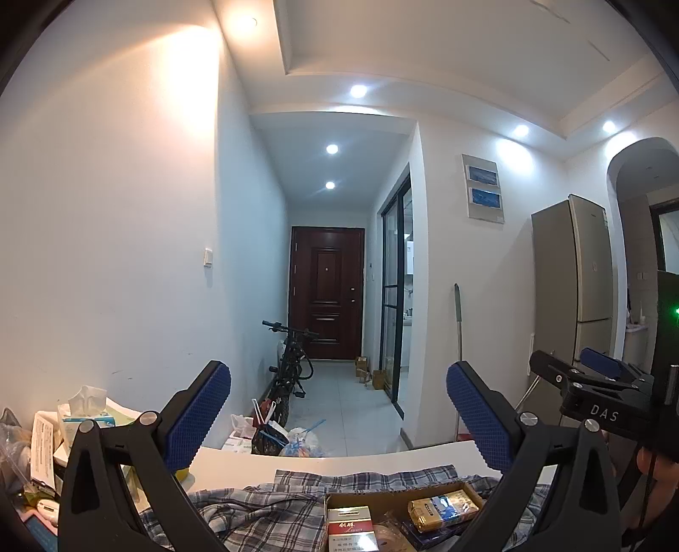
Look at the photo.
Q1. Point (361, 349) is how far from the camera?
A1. 4.15 m

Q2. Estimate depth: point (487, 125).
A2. 1.56 m

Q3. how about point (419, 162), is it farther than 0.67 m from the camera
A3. yes

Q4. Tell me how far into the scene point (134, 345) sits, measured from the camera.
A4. 0.65 m

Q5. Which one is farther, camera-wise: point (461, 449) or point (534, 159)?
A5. point (534, 159)

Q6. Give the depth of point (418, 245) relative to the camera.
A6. 1.71 m

